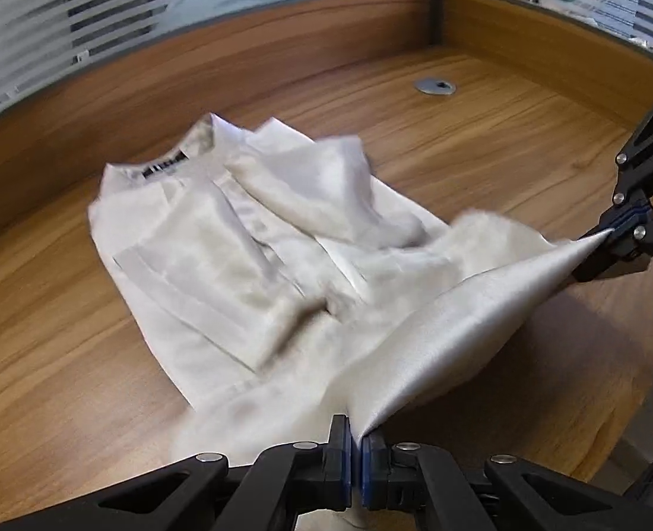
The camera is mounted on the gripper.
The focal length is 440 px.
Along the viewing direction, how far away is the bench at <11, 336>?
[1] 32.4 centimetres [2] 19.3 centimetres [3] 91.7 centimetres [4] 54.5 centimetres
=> 1
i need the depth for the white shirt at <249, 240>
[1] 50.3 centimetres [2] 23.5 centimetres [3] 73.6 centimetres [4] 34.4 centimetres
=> 4
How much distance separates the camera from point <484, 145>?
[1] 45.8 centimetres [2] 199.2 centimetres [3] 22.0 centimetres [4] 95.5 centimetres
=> 1
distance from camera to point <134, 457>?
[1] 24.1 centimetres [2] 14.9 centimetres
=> 1
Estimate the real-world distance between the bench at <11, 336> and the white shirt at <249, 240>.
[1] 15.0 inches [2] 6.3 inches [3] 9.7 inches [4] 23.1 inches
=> 3
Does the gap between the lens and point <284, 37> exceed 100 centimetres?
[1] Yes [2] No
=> 2
